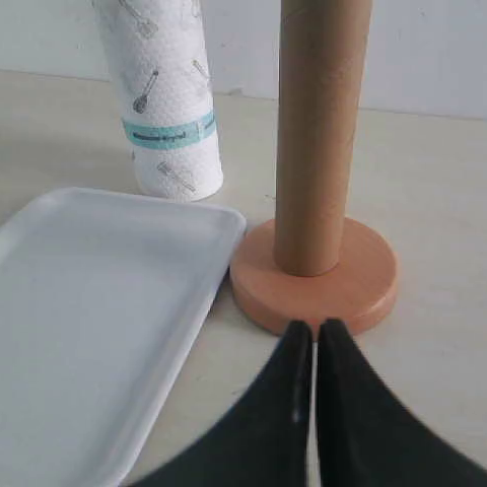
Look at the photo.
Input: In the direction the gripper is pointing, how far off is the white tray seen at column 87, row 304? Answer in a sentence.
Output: The along-axis distance from the fingertips to the white tray works out to 21.6cm.
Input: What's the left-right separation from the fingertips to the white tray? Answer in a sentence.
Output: Measured sideways from the fingers, the position of the white tray is 16.2cm left.
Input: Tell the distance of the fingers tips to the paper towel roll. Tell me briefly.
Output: Distance from the fingertips to the paper towel roll: 34.1cm.
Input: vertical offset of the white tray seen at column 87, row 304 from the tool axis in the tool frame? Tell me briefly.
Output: You'd move 10.8cm down.
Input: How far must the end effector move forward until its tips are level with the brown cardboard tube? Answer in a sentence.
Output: Looking down the gripper's axis, the fingertips are behind the brown cardboard tube by 19.8cm.
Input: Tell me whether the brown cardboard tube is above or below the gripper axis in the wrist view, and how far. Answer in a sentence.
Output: Looking through the wrist camera, the vertical separation between the gripper's forward line and the brown cardboard tube is 1.9cm up.
